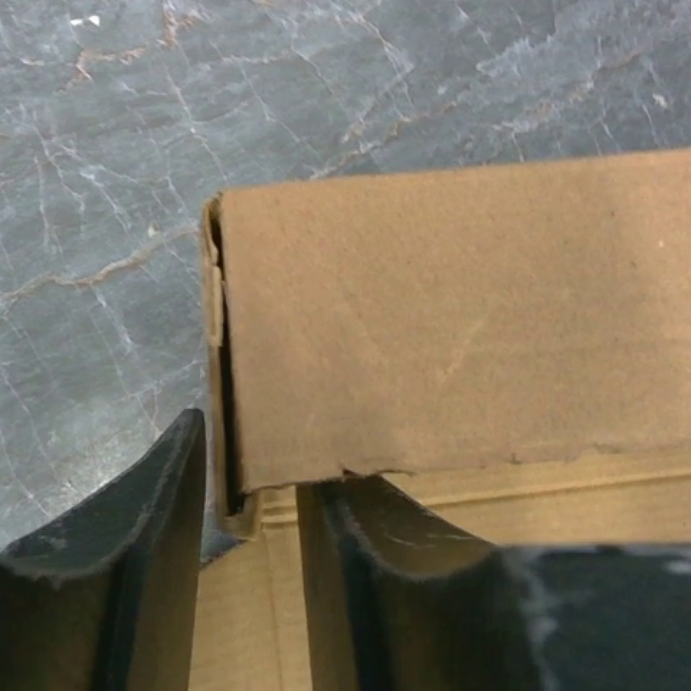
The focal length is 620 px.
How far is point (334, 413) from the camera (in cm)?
9.2
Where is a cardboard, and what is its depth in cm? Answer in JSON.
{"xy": [529, 313], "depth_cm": 9.7}
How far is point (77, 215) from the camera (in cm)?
19.3
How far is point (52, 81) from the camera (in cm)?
19.9
